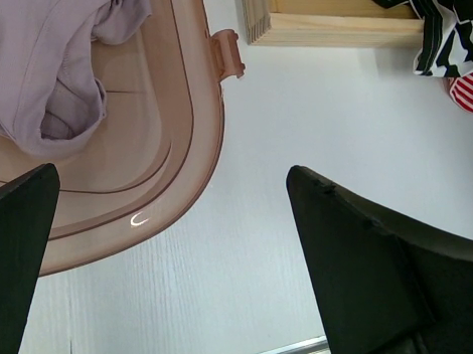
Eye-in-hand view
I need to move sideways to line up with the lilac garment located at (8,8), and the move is 13 cm to the left.
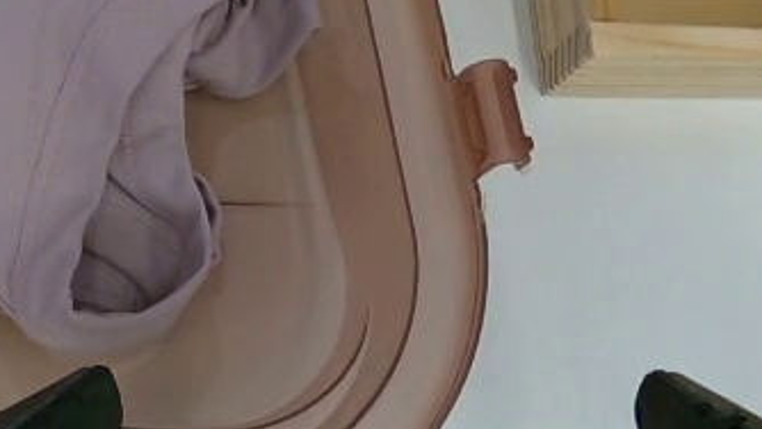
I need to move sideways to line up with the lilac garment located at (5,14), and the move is 13 cm to the left.
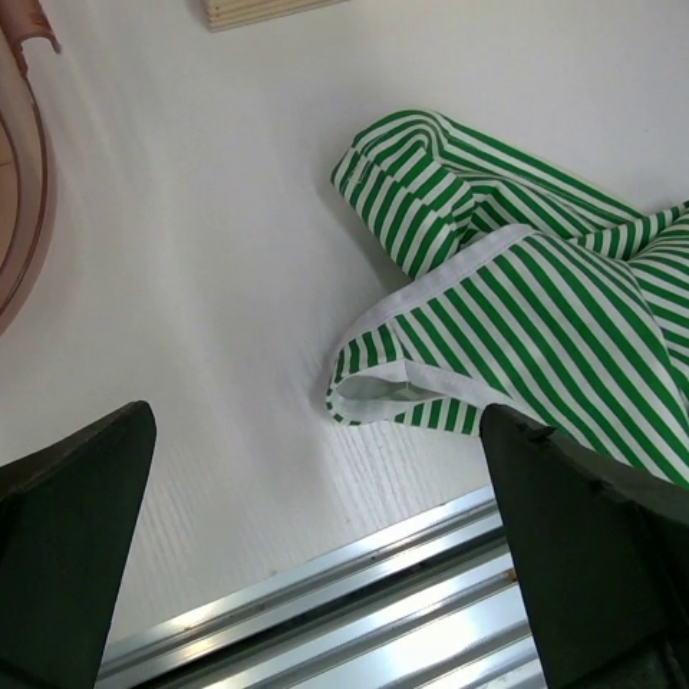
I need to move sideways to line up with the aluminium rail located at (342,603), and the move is 1 cm to the right.
